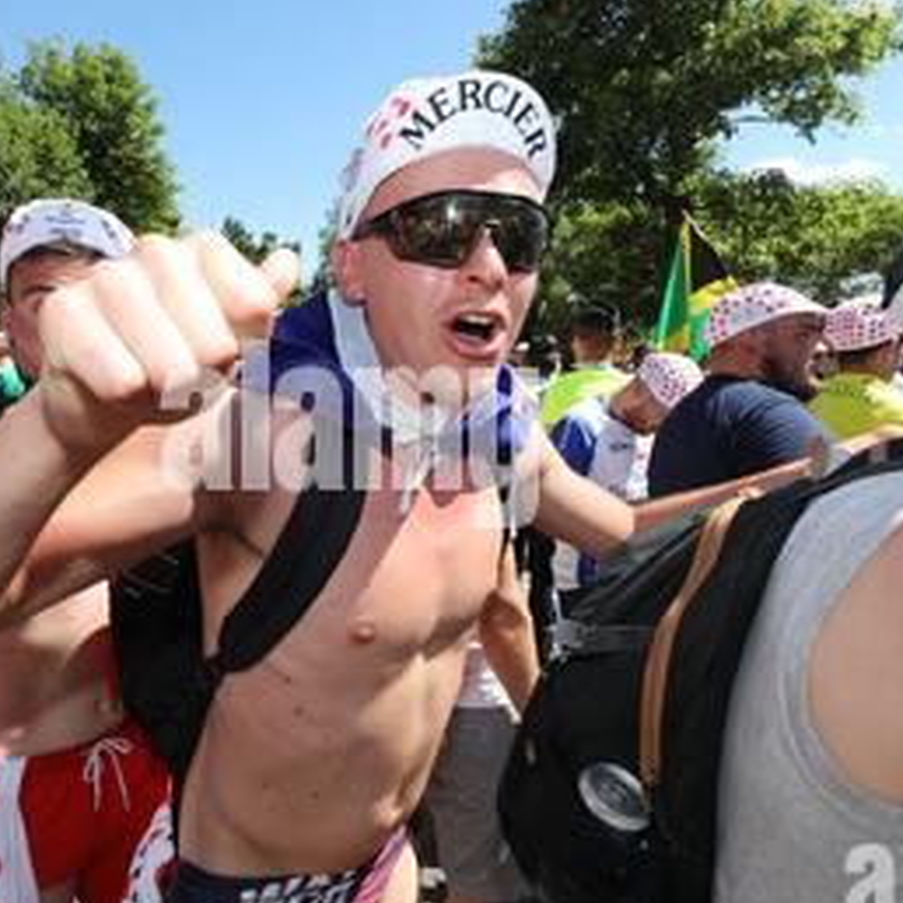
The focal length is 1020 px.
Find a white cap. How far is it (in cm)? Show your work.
Pixel: (449, 131)
Edge pixels: (348, 166), (544, 103)
Apparent size = √((544 − 348)² + (166 − 103)²) = 206 px
True size ≈ 20.5 cm
Distance from the camera = focal length × true size ÷ apparent size = 1020 × 20.5 ÷ 206 = 101.5 cm
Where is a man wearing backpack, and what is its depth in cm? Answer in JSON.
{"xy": [243, 491], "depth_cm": 87.2}
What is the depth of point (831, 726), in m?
0.647
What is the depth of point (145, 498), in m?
0.775
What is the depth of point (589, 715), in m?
0.815
